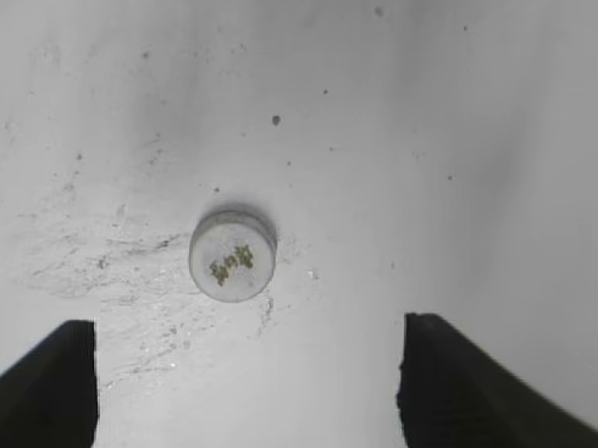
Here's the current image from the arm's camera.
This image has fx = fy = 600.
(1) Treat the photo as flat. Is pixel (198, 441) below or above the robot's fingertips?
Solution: below
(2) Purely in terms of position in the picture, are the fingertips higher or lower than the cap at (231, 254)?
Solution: lower
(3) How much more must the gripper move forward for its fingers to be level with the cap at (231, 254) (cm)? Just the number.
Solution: 7.7
